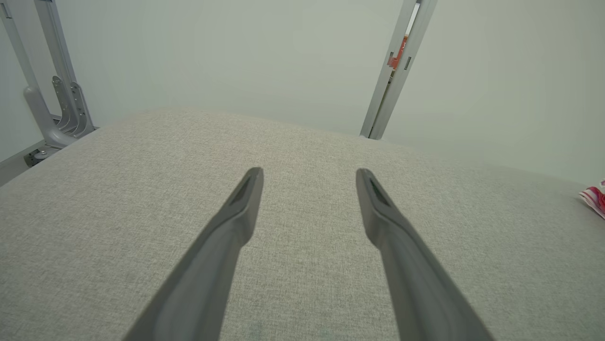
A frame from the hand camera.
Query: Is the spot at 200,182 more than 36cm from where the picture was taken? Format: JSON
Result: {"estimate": false}
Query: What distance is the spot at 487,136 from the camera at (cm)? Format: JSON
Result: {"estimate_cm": 72.8}
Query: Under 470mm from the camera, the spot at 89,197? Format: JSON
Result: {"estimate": true}
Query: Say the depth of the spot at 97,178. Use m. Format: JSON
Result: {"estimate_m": 0.248}
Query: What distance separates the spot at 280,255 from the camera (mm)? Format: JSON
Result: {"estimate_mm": 204}
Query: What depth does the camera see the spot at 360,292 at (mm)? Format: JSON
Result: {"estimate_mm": 188}
